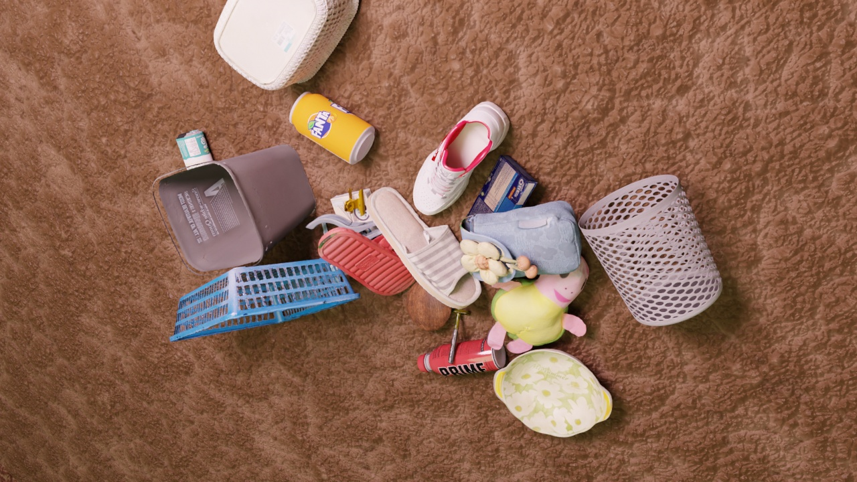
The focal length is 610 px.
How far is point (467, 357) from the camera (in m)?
1.181
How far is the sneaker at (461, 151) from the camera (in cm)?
103.6
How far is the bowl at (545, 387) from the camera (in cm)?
115.6
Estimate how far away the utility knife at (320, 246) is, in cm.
126.0
